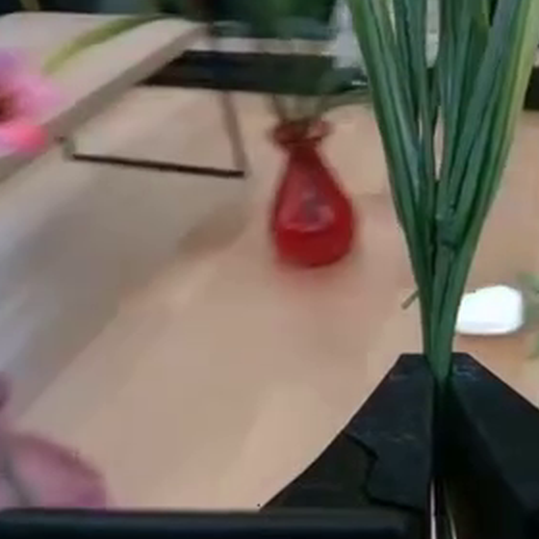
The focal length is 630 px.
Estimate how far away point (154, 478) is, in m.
0.341
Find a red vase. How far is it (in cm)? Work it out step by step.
Location: (310, 208)
Edge pixels: (307, 126), (315, 264)
Size in the image = √((315 - 307)² + (264 - 126)²) = 138 px
Actual size ≈ 10.2 cm
Depth = focal length × actual size / size in the image = 630 × 10.2 / 138 = 46.6 cm
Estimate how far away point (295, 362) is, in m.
0.402
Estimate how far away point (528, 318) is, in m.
0.417
